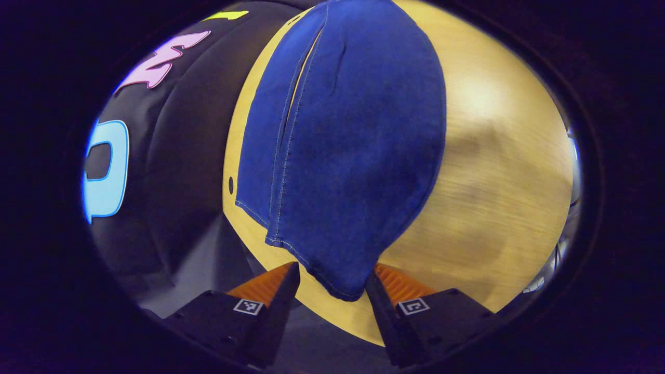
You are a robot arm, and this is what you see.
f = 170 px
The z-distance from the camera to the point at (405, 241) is 10.9 cm.
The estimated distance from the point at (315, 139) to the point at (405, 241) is 13.4 cm.
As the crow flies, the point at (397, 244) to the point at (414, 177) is 5.9 cm.
